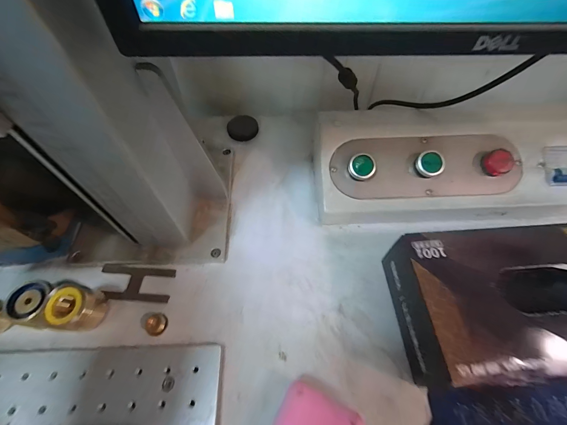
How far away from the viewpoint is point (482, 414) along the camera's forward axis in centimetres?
23.7

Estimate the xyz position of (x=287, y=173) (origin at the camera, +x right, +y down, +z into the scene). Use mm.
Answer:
(6, -52, 375)

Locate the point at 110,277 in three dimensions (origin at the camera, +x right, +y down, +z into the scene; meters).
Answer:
(-0.187, 0.070, 0.305)

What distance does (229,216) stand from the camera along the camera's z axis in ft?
1.113

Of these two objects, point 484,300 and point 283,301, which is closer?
point 484,300

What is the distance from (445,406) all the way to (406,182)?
0.217 m

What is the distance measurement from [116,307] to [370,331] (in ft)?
0.842

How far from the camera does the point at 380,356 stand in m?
0.263

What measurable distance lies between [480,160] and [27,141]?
1.346 feet

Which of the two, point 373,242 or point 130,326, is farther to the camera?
point 373,242

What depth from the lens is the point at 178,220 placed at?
0.278 m

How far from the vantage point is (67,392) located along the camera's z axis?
0.794 feet

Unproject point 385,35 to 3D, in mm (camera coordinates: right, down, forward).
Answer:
(66, -115, 182)

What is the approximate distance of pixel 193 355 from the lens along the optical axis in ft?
0.853

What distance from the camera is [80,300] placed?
259 mm

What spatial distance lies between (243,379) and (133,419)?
93mm

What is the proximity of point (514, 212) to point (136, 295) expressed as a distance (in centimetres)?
42.5

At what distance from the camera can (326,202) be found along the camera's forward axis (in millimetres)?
315

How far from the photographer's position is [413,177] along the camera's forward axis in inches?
12.60

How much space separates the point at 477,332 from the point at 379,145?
0.206 metres

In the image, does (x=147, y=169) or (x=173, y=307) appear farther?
(x=173, y=307)
